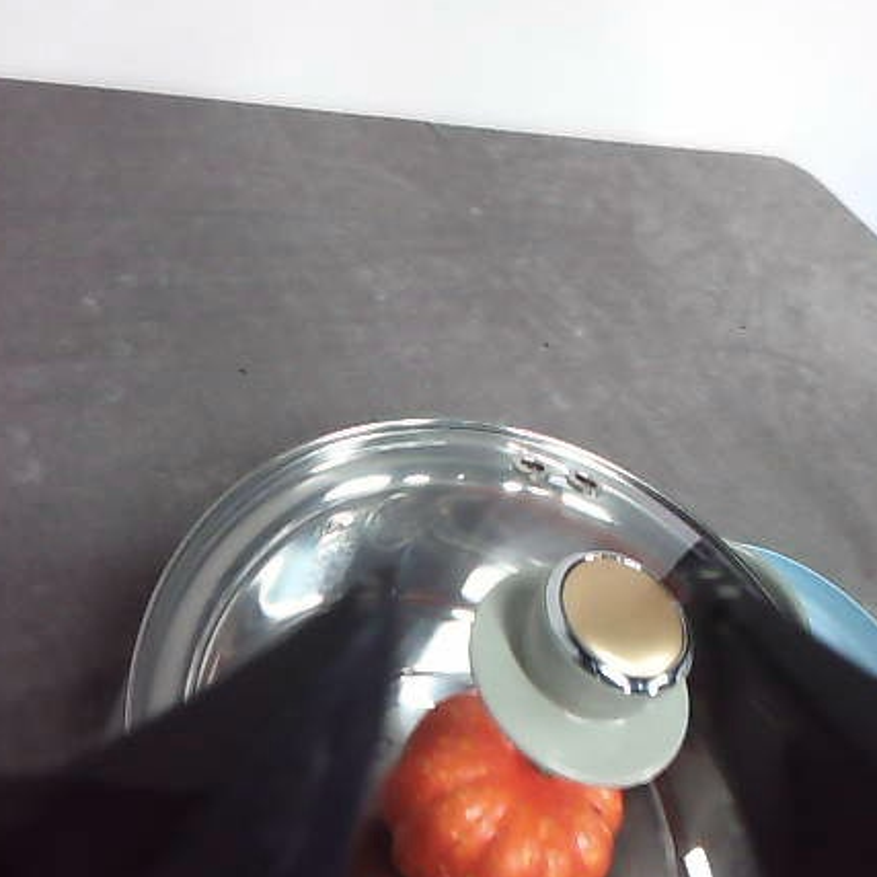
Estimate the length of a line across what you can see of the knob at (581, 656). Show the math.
True span ≈ 6.0 cm
Opposite edges: (581, 555), (581, 781)
Span in the image = 781 − 555 = 226 px
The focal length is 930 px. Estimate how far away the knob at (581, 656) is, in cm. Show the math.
Distance from the camera = focal length × true span ÷ span in the image = 930 × 6.0 ÷ 226 = 24.7 cm
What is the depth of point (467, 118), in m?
0.875
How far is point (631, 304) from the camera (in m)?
0.770
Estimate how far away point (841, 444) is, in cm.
74.4
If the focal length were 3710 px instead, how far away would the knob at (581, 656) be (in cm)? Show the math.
Distance from the camera = focal length × true span ÷ span in the image = 3710 × 6.0 ÷ 226 = 98.5 cm
